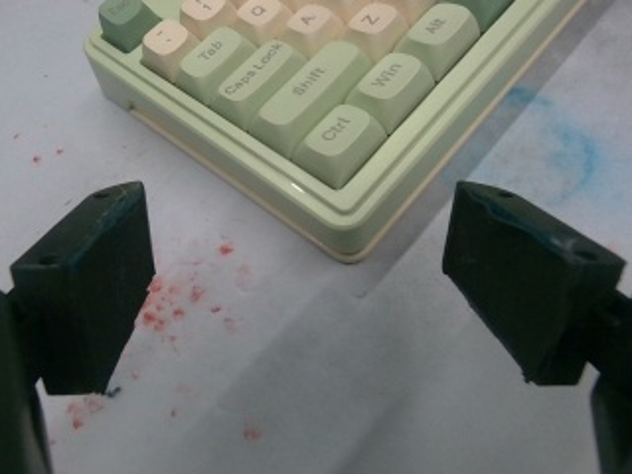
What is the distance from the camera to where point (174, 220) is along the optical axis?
15.3cm

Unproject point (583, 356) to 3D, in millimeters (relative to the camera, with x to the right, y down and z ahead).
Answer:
(47, 21, 81)

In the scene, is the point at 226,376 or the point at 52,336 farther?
the point at 226,376

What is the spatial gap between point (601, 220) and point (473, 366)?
5.6 centimetres

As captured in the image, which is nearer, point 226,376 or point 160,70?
point 226,376

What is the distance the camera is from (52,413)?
0.127 meters

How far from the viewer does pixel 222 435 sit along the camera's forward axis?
11.7 centimetres

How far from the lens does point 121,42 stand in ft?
0.509

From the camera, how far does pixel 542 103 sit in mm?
147

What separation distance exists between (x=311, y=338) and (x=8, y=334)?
0.080 meters

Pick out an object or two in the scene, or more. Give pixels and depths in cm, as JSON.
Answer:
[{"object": "keyboard", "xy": [303, 89], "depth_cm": 12.9}]

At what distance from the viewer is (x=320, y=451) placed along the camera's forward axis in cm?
11.1

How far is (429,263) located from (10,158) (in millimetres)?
188

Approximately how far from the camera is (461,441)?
0.108 meters

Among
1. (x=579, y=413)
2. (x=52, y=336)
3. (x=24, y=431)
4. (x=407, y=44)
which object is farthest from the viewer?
(x=407, y=44)

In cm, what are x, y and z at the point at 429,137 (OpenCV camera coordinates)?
(3.2, -2.8, 12.6)

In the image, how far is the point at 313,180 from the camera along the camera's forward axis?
12.3 centimetres
